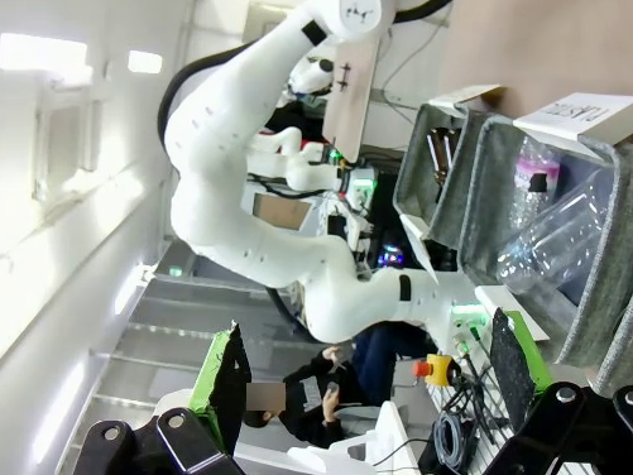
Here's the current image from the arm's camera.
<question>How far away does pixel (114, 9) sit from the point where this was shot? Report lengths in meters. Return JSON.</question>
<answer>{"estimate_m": 3.047}</answer>
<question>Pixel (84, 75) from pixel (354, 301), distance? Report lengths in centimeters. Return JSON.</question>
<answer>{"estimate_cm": 287.5}</answer>
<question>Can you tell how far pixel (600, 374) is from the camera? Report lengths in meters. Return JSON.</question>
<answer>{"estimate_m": 0.307}</answer>
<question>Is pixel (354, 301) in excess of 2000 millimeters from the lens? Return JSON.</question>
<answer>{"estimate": false}</answer>
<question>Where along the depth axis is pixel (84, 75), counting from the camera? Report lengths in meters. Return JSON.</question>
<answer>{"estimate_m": 2.825}</answer>
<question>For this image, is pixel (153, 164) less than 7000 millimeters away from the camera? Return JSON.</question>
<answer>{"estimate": true}</answer>
